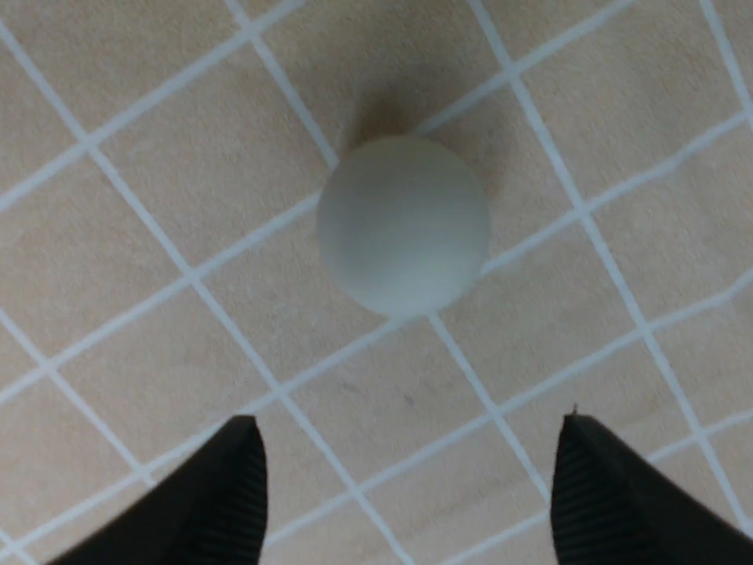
The span of the ball at (x=404, y=209) from edge to edge is 3.7 cm.
The estimated depth of the ball at (x=404, y=209) from the camera is 14.4 cm.
